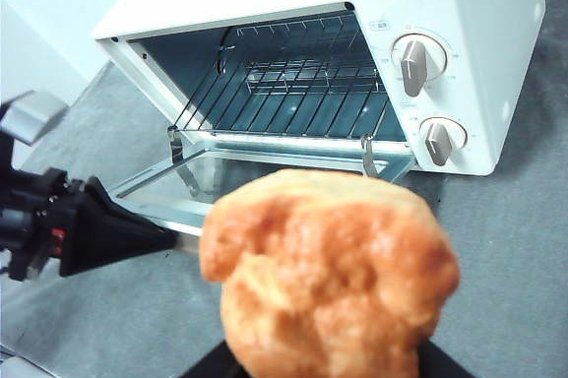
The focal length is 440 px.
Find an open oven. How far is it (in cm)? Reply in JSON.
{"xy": [473, 40], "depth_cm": 27.4}
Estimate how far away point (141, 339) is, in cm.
47.2
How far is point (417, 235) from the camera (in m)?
0.076
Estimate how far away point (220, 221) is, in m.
0.081
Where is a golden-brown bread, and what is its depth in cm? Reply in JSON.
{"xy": [330, 286], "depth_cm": 7.5}
